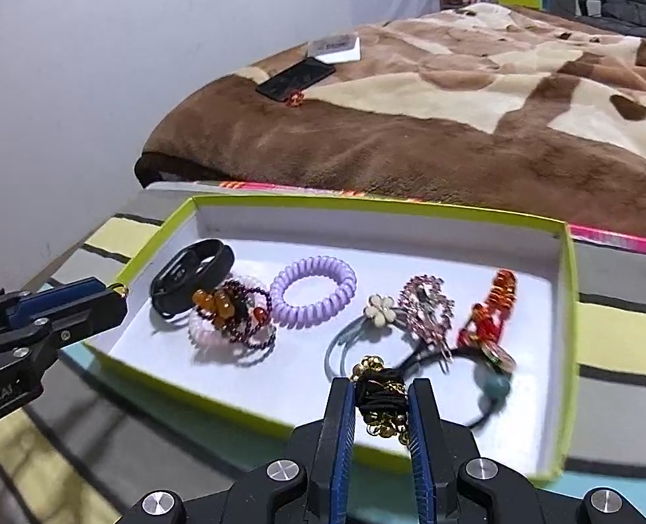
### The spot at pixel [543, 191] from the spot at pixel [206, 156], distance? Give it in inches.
21.0

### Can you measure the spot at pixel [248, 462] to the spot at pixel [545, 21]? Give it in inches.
61.8

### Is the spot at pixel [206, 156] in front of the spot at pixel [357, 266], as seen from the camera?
No.

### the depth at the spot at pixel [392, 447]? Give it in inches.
6.5

